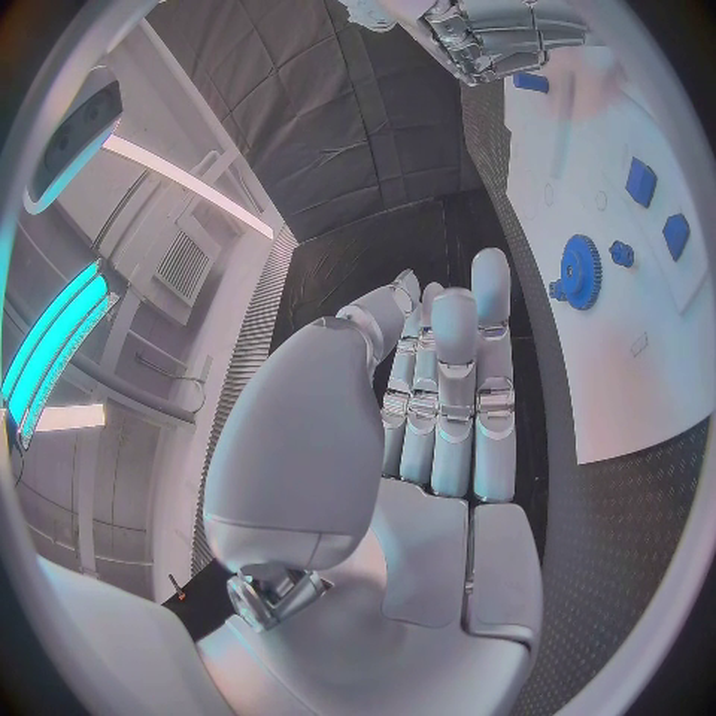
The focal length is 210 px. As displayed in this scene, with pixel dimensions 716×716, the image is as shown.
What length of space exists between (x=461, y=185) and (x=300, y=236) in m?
1.144

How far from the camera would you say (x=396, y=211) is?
1.112 metres

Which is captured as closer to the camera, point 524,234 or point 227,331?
point 524,234

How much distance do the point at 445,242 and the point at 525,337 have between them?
0.523 meters

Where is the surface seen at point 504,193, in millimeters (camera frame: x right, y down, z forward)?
(290, -268, 295)

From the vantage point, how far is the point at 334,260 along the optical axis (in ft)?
3.762

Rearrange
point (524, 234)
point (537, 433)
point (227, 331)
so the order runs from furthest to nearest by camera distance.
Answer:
point (227, 331), point (537, 433), point (524, 234)

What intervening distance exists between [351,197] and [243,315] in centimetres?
102.4

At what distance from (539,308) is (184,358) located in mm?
2401

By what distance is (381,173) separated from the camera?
1.002 meters

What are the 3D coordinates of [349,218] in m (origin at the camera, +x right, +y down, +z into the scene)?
(-0.082, -0.758, 1.238)

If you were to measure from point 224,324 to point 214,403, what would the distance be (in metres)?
0.565

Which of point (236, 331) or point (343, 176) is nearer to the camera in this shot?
point (343, 176)

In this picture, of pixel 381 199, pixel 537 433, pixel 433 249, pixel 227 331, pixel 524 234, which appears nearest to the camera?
pixel 524 234

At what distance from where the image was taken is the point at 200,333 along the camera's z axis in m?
1.573

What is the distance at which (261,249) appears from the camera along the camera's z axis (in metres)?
1.662

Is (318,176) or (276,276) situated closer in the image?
(318,176)

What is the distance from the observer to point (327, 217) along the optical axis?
4.090 ft

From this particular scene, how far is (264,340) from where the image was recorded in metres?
1.149

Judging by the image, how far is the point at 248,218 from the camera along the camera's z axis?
4.899 feet

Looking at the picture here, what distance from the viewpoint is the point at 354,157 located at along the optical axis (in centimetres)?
94.6

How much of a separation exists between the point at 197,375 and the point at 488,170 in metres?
2.030

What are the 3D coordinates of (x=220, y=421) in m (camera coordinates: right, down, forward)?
(-0.898, 0.320, 1.067)
